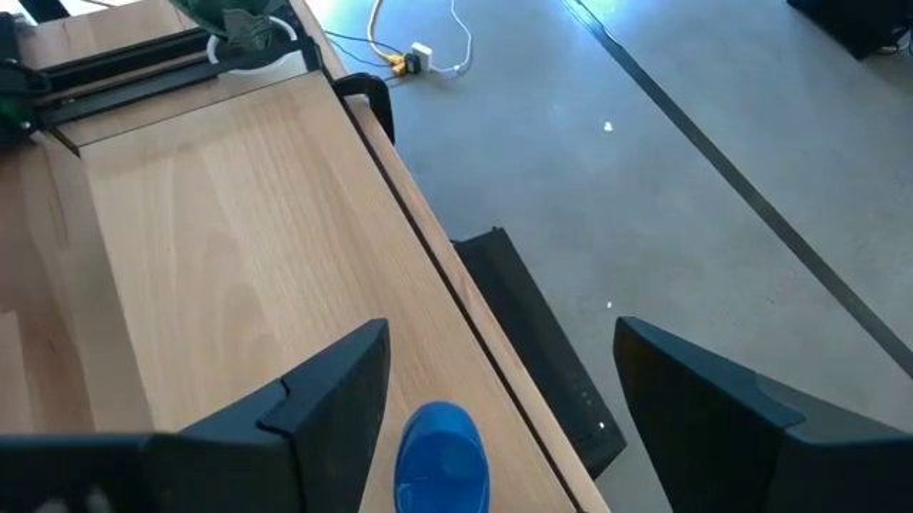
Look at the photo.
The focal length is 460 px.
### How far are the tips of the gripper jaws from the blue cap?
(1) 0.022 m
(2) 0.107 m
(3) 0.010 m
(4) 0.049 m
(2) 0.107 m

